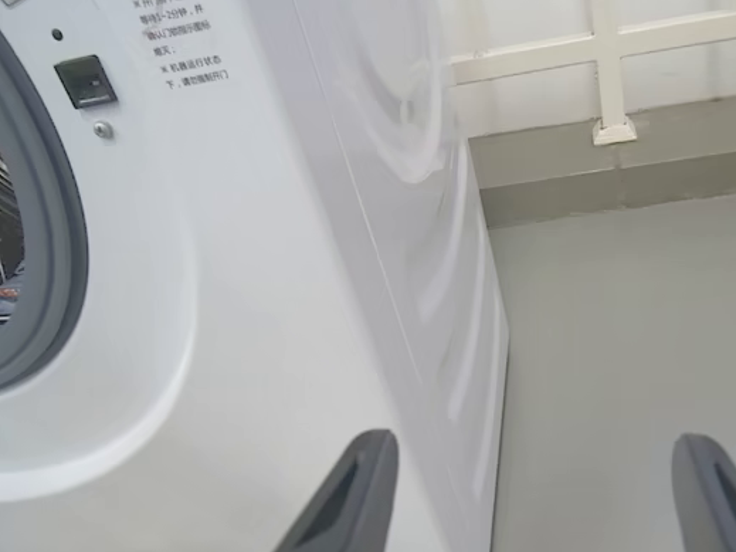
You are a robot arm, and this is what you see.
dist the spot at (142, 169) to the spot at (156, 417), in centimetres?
15.7 centimetres

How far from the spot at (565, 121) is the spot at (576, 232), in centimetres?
24.0 centimetres

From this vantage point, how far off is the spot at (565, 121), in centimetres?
118.7 centimetres

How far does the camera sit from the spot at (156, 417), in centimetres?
45.0 centimetres

